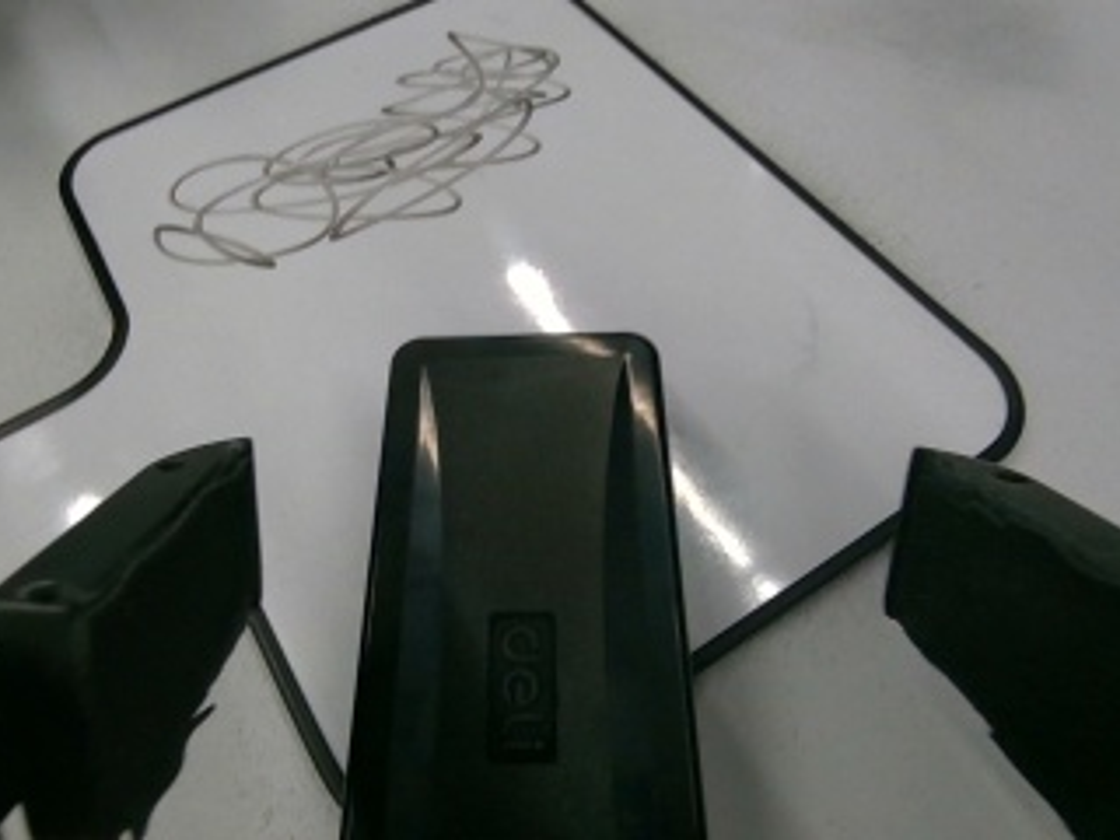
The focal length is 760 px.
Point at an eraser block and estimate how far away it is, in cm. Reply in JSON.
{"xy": [526, 579], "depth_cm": 11.8}
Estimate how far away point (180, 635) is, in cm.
7.7
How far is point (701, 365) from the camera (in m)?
0.17
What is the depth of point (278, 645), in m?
0.14
